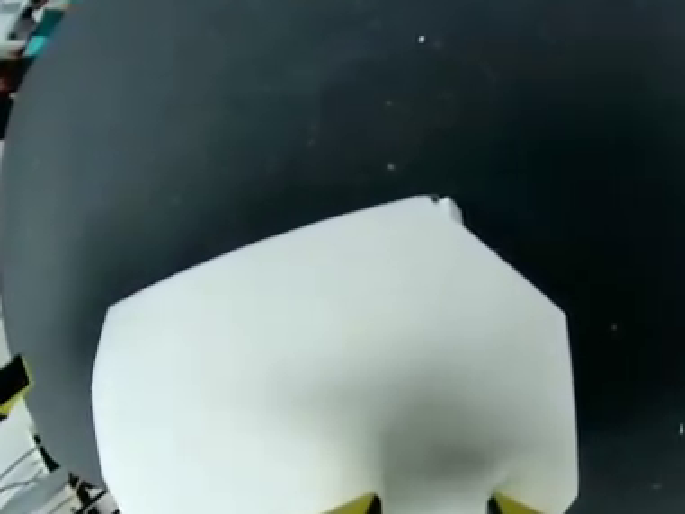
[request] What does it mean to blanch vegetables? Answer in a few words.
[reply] Boil briefly, then cool in ice water
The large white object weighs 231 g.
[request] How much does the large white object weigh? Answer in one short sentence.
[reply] It weighs 231 g.
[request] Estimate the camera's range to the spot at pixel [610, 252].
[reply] approx. 12.5 cm
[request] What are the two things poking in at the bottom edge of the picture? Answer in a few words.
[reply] The gripper's fingertips
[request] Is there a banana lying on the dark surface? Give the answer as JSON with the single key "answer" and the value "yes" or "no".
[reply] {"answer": "no"}
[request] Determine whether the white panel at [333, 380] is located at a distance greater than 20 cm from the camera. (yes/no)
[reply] no
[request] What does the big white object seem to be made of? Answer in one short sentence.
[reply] It seems to be made of paper, card or smooth plastic.
